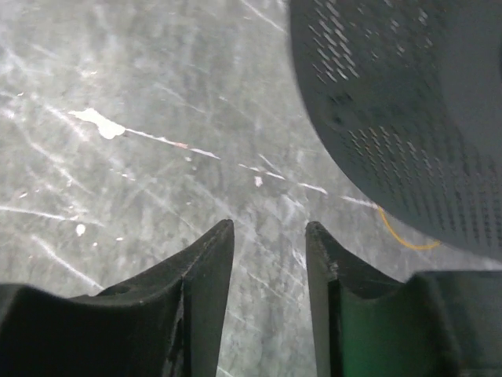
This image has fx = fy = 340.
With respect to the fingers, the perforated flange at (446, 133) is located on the right.
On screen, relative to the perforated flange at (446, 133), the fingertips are lower.
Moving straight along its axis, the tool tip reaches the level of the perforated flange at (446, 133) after 0.4in.
